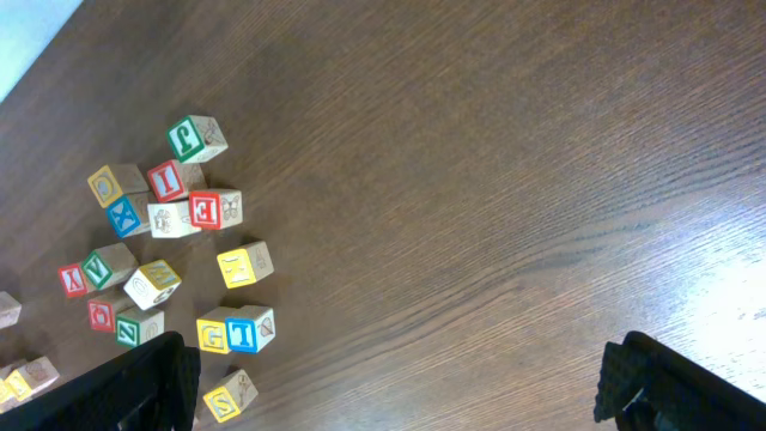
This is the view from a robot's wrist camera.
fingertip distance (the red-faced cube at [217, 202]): 0.266 m
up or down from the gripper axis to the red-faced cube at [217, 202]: Down
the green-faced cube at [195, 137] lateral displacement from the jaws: Left by 0.151 m
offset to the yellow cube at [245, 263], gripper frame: Left by 0.112 m; down by 0.100 m; forward by 0.204 m
